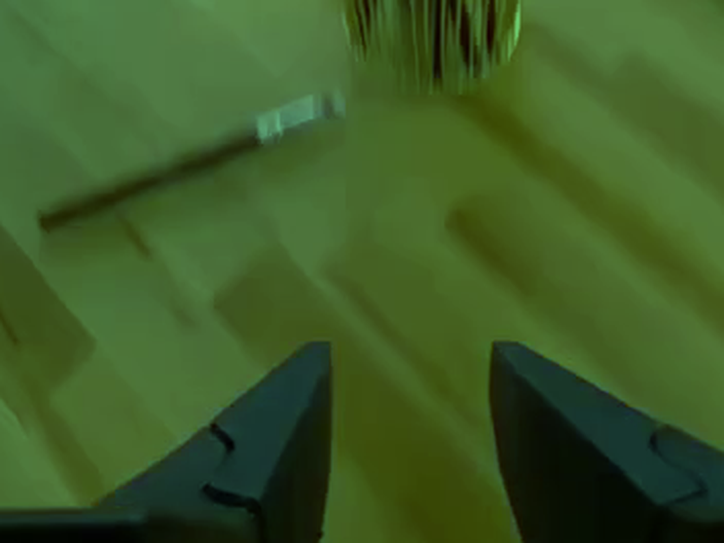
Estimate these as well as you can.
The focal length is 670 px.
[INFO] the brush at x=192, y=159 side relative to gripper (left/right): Left
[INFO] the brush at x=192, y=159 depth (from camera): 291mm
